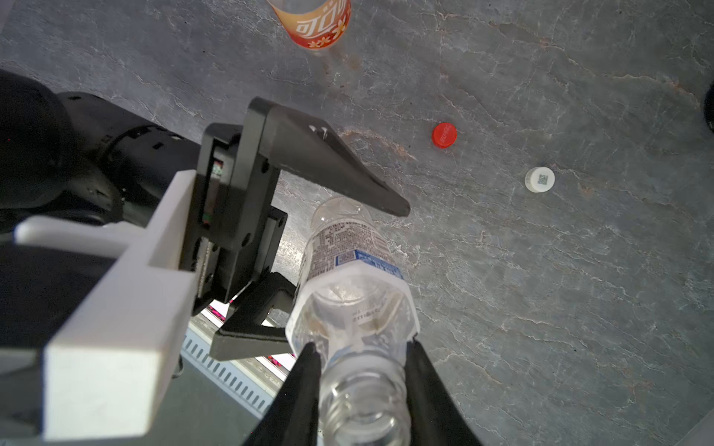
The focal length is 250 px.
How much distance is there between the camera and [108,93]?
359mm

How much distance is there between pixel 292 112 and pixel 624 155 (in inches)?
16.31

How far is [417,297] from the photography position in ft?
1.141

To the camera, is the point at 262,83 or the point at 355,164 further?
the point at 262,83

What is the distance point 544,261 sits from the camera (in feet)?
1.083

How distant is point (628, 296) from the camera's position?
0.326 metres

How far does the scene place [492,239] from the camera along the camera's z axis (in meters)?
0.333

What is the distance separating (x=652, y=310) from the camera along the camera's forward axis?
1.066 feet

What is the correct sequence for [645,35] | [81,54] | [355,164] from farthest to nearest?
[81,54] > [645,35] > [355,164]

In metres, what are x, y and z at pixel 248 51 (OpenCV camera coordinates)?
(-0.149, -0.208, 0.337)

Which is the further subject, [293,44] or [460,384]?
[460,384]

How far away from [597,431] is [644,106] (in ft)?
1.331

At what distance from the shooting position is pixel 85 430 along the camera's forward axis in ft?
0.191

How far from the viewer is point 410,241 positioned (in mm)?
342

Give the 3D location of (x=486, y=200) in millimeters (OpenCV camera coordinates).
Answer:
(168, -20, 329)

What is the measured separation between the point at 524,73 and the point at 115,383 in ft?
1.369

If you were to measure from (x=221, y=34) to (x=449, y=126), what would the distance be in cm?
32.5
